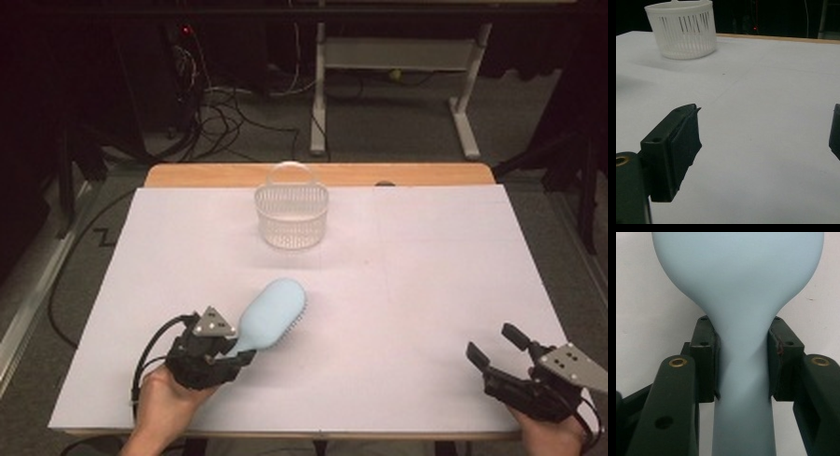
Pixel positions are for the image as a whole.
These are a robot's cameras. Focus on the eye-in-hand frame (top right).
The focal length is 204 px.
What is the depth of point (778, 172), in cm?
17.1
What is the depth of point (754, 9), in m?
1.80
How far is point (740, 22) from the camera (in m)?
1.88
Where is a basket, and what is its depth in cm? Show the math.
Pixel: (681, 29)
Edges: (654, 32), (714, 26)
Span in pixels = sqrt((714 - 654)^2 + (32 - 26)^2) = 60 px
Actual span: about 11.6 cm
Depth = focal length * actual span / span in pixels = 204 * 11.6 / 60 = 39.4 cm
